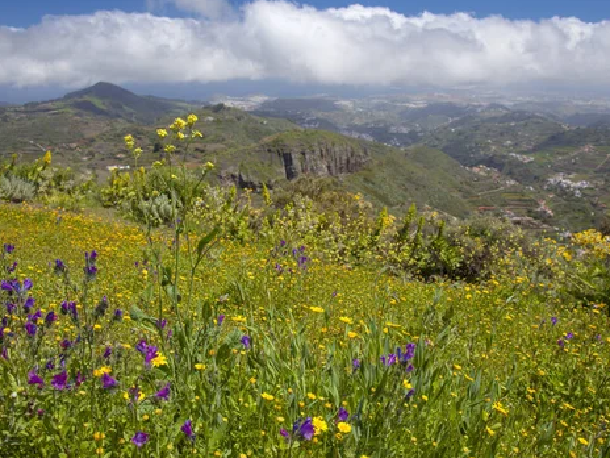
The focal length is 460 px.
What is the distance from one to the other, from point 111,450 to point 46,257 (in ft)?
23.3

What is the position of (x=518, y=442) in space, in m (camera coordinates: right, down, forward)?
(1.57, 1.56, 3.30)

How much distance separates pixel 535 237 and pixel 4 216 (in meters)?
14.7

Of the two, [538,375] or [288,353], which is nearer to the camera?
[288,353]

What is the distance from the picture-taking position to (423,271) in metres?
12.2

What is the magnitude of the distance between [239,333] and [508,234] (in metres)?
10.9

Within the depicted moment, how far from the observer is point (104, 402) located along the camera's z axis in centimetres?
293

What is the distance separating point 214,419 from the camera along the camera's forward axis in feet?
9.06

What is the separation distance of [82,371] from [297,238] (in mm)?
8437

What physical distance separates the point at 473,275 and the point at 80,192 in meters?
15.2

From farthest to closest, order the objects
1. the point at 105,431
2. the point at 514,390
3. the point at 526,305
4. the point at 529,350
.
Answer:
the point at 526,305
the point at 529,350
the point at 514,390
the point at 105,431

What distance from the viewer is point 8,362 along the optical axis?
291 centimetres

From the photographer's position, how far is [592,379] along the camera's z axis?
4.66m

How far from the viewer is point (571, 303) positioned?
7790 mm

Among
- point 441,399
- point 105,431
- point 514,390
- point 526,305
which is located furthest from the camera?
point 526,305

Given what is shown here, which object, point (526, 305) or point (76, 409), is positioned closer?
point (76, 409)

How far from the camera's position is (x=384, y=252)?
1069cm

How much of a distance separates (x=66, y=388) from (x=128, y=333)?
2619 millimetres

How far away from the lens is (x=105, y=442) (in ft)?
8.79

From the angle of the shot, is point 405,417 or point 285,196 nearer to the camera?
point 405,417

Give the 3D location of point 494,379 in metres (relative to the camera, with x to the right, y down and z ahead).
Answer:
(1.46, 1.15, 3.46)

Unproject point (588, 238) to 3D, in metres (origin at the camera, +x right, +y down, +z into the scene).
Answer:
(6.94, 0.24, 10.94)

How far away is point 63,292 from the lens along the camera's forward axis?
6.26 meters
